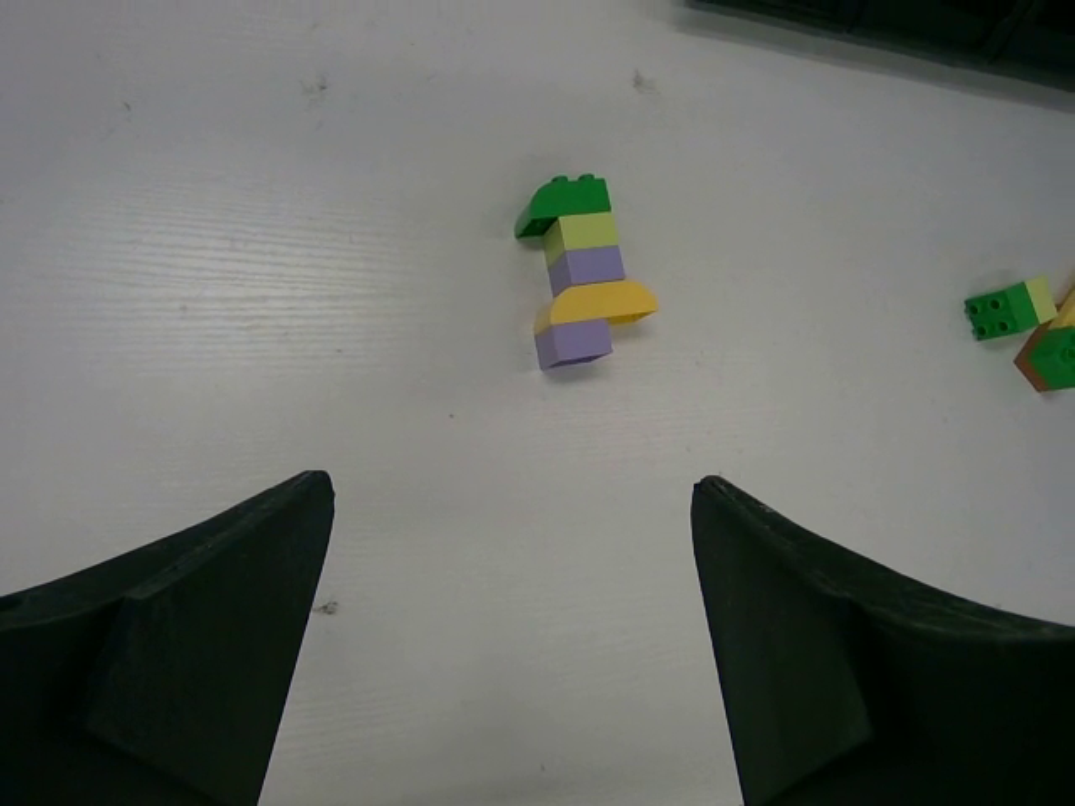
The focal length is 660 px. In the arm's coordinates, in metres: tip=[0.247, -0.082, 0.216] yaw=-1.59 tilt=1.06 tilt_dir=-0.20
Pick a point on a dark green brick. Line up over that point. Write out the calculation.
Dark green brick: pixel (1005, 311)
Going straight down, the gripper lands at: (403, 498)
Gap right in the picture ≈ 0.393 m
Gap up in the picture ≈ 0.126 m
Picture right, in the arm's axes = (cos(yaw), sin(yaw)) = (cos(-1.59), sin(-1.59)) = (-0.019, -1.000)
Picture up, in the arm's axes = (-sin(yaw), cos(yaw)) = (1.000, -0.019)
Move = gap right × picture right + gap up × picture up = 0.393 × (-0.019, -1.000) + 0.126 × (1.000, -0.019) = (0.119, -0.395) m
Target = tip + move = (0.247, -0.082) + (0.119, -0.395) = (0.366, -0.477) m
Length of the move = √(0.119² + (-0.395)²) = 0.413 m
Lined up already (within 0.02 m)? 0.413 ≥ 0.02, so no
